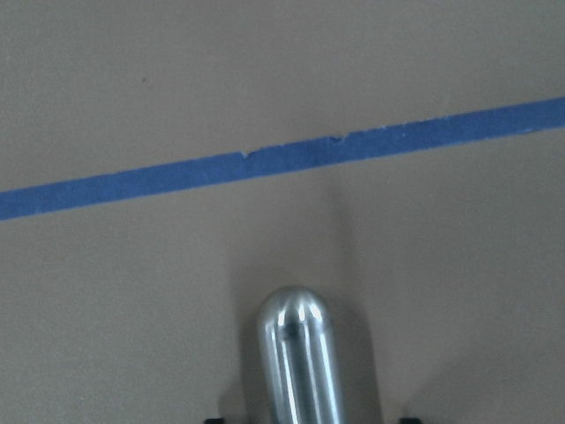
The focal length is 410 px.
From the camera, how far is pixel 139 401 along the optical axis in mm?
152

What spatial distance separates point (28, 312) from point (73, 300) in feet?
0.058

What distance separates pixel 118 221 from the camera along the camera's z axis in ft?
0.476

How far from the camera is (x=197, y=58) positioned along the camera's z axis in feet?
0.455

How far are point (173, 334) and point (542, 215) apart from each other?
0.136m

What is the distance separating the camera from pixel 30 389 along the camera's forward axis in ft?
0.499

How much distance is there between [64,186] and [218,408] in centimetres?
9.7

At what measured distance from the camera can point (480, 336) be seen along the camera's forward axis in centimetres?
14.6

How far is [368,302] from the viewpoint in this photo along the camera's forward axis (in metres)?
0.146

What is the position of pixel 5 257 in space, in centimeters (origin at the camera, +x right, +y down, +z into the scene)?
(-10.0, 1.6, 14.7)

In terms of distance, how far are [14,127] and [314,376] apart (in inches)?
5.31

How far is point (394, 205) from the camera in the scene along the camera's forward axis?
0.142 metres

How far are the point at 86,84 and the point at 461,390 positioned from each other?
17.1cm

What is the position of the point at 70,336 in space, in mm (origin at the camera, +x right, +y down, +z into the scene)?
(-78, 44, 150)

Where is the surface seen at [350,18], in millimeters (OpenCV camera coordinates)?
(23, -65, 136)

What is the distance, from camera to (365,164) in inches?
5.55

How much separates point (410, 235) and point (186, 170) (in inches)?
3.19

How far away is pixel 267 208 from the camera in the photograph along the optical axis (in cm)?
14.3
